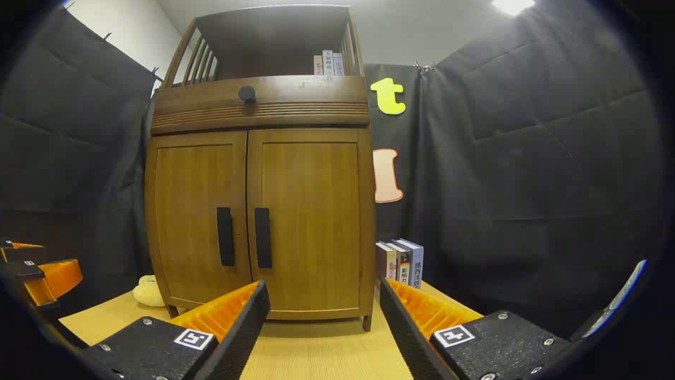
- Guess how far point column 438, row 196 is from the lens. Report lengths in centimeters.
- 102.1 cm
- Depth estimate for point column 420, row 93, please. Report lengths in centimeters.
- 113.3 cm
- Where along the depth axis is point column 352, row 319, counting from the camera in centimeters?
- 57.9 cm
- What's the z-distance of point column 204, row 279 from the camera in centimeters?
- 42.2 cm
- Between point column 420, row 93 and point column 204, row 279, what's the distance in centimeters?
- 136.0 cm
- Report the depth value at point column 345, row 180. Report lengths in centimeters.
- 48.7 cm
